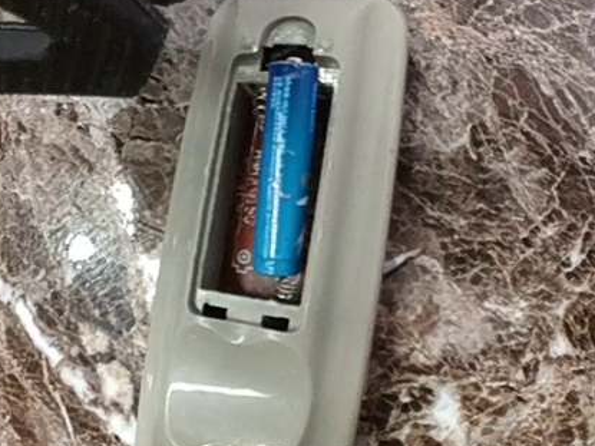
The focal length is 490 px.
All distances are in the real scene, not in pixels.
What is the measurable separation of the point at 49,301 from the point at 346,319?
3.54 inches

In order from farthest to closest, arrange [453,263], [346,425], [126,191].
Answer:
1. [126,191]
2. [453,263]
3. [346,425]

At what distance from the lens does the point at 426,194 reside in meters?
0.112

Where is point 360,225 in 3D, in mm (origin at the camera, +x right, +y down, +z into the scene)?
(12, 1, 95)

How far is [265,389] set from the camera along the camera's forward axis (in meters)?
0.091

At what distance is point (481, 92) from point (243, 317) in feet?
0.255

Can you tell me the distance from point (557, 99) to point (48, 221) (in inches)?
5.68

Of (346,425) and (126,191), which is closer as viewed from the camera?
(346,425)

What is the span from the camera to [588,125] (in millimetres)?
106

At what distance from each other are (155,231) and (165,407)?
4.8cm

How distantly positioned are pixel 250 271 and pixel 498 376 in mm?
61

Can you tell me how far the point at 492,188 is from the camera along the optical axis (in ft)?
0.357

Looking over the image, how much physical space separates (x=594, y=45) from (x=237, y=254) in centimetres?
10.6

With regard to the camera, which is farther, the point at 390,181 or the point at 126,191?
the point at 126,191

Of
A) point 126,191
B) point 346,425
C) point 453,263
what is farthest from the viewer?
point 126,191

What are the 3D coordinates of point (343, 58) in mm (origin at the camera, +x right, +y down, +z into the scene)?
(10, -35, 100)

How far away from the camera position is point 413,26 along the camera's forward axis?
11.9 centimetres

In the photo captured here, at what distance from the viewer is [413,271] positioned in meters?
0.110

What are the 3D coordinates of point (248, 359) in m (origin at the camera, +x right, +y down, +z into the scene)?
(-0.009, 0.026, 0.092)

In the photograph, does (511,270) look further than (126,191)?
No

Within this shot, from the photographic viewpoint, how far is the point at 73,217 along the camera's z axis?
0.132 metres

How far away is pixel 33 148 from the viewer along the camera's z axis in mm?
139

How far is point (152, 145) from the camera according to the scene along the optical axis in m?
0.129
